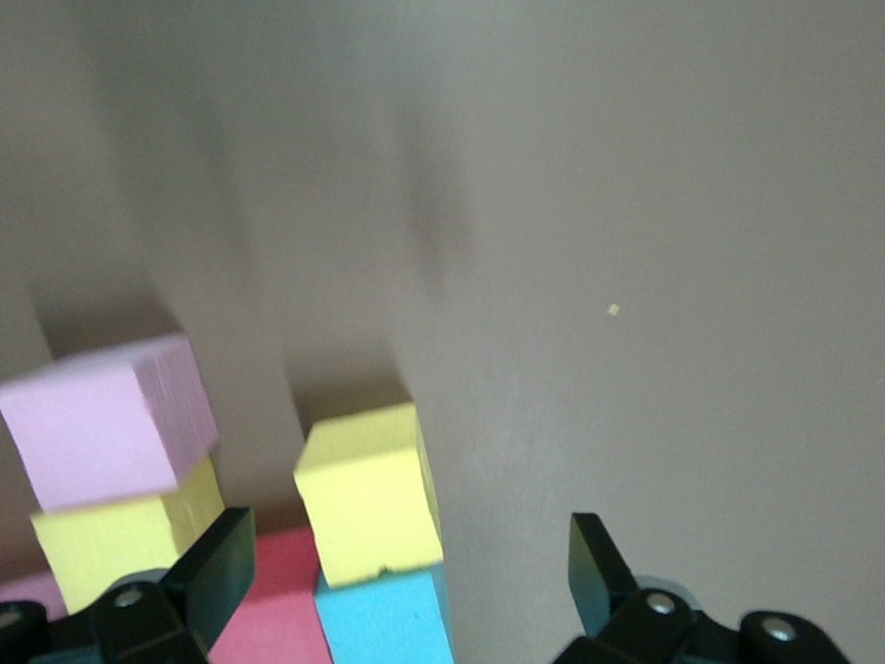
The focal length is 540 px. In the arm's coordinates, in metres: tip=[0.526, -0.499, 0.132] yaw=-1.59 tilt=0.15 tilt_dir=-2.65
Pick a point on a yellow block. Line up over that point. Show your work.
Yellow block: pixel (105, 542)
Where the gripper would land: (410, 426)
Offset right in the image ~ -0.141 m
Offset up in the image ~ -0.045 m
Image right, in the arm's axes = (cos(yaw), sin(yaw)) = (cos(-1.59), sin(-1.59)) = (-0.019, -1.000)
Image up, in the arm's axes = (-sin(yaw), cos(yaw)) = (1.000, -0.019)
Move = offset right * image right + offset up * image up = -0.141 * (-0.019, -1.000) + (-0.045) * (1.000, -0.019) = (-0.042, 0.142) m
New position = tip + move = (0.526, -0.499) + (-0.042, 0.142) = (0.484, -0.357) m
Distance to move = sqrt((-0.042)**2 + 0.142**2) = 0.148 m
Lined up before moving (within 0.02 m)? 0.148 >= 0.02, so no
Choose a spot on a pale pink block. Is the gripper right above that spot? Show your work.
Pale pink block: pixel (38, 588)
Where the gripper would land: (410, 426)
Offset right in the image ~ -0.215 m
Offset up in the image ~ -0.104 m
Image right, in the arm's axes = (cos(yaw), sin(yaw)) = (cos(-1.59), sin(-1.59)) = (-0.019, -1.000)
Image up, in the arm's axes = (-sin(yaw), cos(yaw)) = (1.000, -0.019)
Move = offset right * image right + offset up * image up = -0.215 * (-0.019, -1.000) + (-0.104) * (1.000, -0.019) = (-0.100, 0.217) m
New position = tip + move = (0.526, -0.499) + (-0.100, 0.217) = (0.426, -0.282) m
Distance to move = sqrt((-0.100)**2 + 0.217**2) = 0.239 m
Lined up (within 0.02 m)? 0.239 >= 0.02, so no
